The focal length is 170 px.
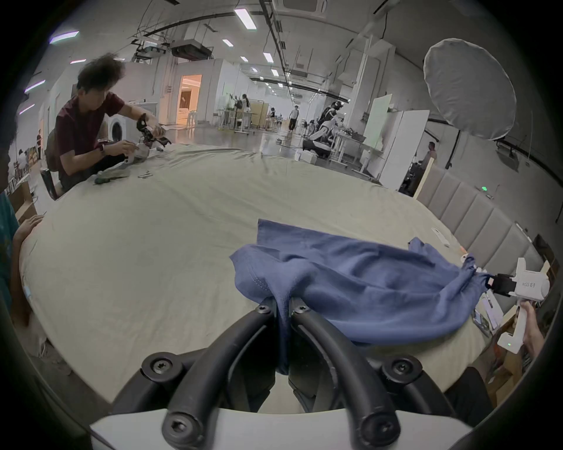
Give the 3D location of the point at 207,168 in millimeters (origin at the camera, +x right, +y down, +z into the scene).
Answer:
(-290, -224, 588)

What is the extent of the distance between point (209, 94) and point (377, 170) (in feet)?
20.992

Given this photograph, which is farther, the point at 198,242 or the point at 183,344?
the point at 198,242

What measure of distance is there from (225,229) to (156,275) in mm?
167

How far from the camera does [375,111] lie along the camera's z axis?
10.446ft

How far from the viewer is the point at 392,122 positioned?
109.16 inches

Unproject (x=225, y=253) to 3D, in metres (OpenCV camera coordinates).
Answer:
(-0.102, 0.050, 0.286)

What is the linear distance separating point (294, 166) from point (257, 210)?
524 millimetres

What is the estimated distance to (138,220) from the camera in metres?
0.292

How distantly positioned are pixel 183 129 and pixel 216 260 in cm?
603.2

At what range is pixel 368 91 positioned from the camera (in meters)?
3.933

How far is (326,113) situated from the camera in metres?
3.399

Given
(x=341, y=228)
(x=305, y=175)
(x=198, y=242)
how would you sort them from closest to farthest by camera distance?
(x=198, y=242) < (x=341, y=228) < (x=305, y=175)

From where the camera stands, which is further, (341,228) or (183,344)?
(341,228)

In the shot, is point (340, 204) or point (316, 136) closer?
point (340, 204)

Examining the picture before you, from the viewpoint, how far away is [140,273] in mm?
204

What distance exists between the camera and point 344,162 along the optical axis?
411.7 centimetres

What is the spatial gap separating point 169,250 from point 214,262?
0.304ft

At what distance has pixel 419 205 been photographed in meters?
0.949

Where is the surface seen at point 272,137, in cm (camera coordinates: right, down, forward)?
(-30.6, -285.7, 492.1)

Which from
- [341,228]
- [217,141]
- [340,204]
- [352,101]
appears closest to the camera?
[341,228]

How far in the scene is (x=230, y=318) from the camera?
19.7cm

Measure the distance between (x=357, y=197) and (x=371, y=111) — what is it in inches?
175.90
